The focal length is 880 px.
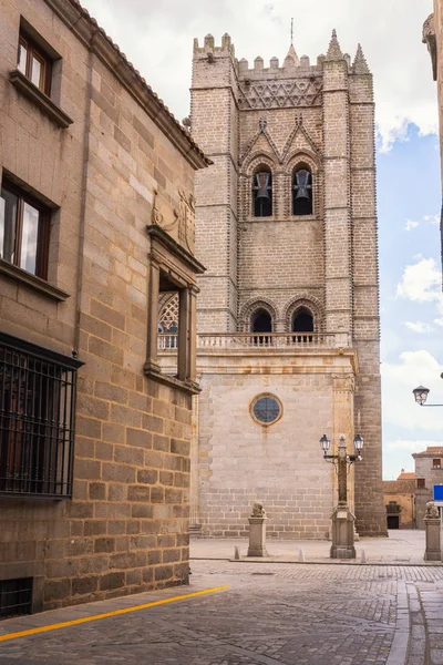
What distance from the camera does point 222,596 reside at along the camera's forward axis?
10984 mm

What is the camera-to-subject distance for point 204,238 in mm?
41500

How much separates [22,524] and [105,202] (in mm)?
4102

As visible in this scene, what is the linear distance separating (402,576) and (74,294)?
9036 mm

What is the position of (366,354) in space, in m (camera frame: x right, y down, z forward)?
(6.63, 0.99, 40.28)

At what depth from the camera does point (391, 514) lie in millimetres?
72938

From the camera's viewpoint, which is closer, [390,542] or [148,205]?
[148,205]

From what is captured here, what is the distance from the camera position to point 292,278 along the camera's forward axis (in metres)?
42.7

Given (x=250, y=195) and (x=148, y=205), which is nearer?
(x=148, y=205)

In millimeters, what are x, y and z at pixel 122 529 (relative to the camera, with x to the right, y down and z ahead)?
(-1176, 2333, 10414)

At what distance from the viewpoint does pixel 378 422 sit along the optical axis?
127ft

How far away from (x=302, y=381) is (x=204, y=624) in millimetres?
21982

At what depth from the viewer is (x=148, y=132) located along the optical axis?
1210 centimetres

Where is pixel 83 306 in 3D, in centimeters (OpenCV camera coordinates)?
(-155, -29, 987)

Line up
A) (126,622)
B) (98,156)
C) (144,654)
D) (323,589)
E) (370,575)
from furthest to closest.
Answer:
1. (370,575)
2. (323,589)
3. (98,156)
4. (126,622)
5. (144,654)

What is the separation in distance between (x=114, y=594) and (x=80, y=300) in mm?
3379

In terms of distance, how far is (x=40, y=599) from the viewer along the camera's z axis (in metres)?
8.60

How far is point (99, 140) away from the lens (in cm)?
1062

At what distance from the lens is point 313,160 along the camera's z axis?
4428 cm

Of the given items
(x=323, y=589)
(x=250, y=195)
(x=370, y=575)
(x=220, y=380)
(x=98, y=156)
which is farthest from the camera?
(x=250, y=195)

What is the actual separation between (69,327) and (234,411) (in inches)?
822

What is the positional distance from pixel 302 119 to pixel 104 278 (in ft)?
119

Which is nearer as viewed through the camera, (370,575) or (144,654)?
(144,654)
